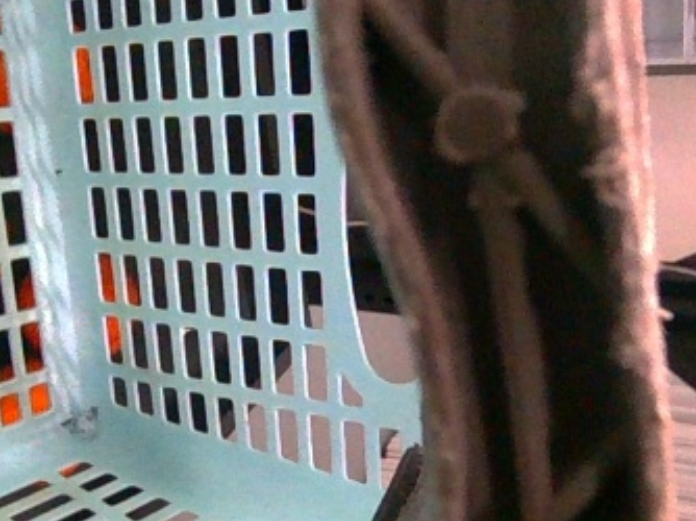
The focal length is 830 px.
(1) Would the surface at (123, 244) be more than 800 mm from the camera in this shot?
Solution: nope
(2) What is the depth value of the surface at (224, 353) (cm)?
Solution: ~32.9 cm
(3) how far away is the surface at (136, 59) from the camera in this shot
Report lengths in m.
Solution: ~0.391 m
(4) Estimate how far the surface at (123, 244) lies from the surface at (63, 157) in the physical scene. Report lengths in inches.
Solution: ~1.8 in
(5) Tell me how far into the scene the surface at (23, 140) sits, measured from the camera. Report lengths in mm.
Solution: ~346 mm
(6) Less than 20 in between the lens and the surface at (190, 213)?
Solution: yep
